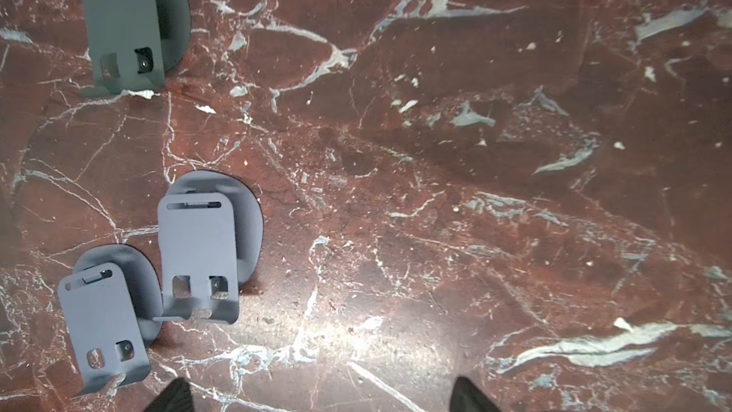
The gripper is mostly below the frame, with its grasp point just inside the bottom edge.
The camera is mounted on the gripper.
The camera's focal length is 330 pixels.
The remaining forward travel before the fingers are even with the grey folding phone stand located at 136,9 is 20 cm.
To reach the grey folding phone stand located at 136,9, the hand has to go left.
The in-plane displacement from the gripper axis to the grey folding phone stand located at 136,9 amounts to 13 cm left and 10 cm up.
